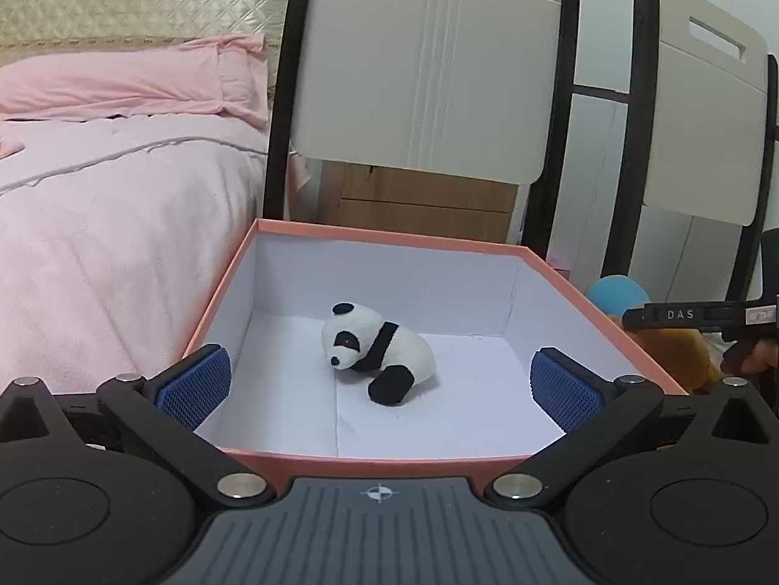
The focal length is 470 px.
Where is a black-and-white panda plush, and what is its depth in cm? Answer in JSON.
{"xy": [357, 339], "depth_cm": 40.0}
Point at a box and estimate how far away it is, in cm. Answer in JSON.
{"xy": [485, 305], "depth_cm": 50.5}
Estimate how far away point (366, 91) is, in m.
0.479
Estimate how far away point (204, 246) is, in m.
0.322
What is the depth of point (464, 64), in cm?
48.6
